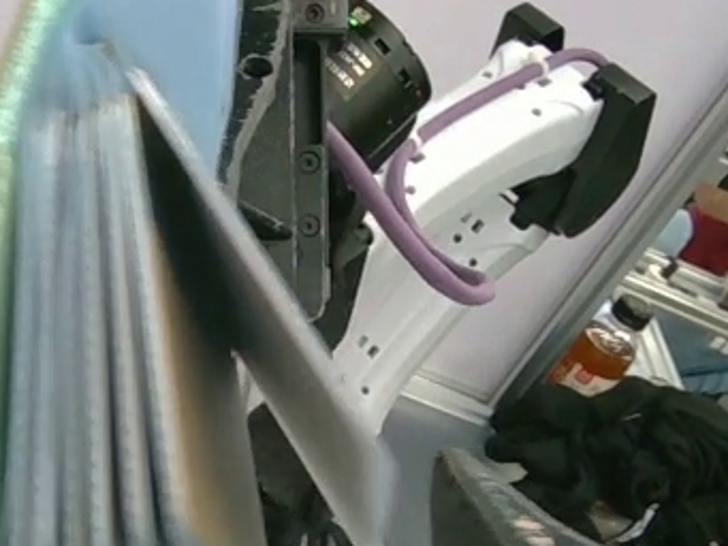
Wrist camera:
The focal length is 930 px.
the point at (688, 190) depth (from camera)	869 mm
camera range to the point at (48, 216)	88 mm
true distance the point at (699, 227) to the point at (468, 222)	1141 mm
